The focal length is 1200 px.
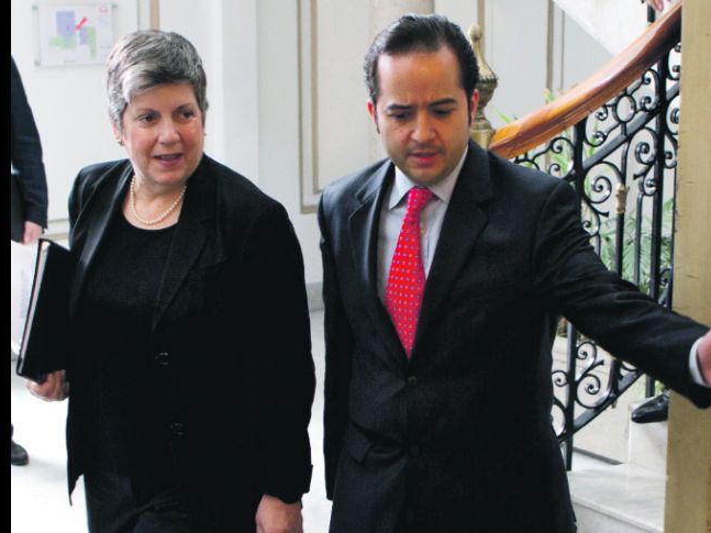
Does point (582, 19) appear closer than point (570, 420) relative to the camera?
No

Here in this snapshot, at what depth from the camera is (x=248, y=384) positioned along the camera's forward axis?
2.39 m

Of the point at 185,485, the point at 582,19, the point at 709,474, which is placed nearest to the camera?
the point at 709,474

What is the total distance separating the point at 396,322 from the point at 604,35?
13.2 feet

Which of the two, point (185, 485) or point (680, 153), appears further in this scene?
point (185, 485)

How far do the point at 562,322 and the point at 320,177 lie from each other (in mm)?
2825

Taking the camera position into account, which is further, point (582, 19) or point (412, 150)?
point (582, 19)

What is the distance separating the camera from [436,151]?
2.00 m

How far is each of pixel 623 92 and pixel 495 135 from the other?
1.33 ft

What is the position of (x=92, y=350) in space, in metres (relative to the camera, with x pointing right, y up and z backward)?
(-0.52, -0.17, -2.39)

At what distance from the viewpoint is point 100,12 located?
23.1 ft

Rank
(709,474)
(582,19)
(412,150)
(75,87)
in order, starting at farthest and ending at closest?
(75,87), (582,19), (412,150), (709,474)

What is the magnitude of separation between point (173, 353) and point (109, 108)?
490 millimetres

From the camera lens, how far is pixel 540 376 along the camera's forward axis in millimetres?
2122

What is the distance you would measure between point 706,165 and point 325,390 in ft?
3.33

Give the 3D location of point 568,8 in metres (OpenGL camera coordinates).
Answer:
(1.08, 1.31, -6.10)

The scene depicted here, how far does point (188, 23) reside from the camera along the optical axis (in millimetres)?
7603

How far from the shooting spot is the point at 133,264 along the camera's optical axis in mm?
2381

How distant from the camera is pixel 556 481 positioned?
216 cm

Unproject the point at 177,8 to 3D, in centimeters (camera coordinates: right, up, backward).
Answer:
(-111, 161, -752)

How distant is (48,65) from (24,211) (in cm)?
233

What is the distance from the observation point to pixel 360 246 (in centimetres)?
217

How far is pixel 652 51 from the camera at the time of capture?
3118 mm
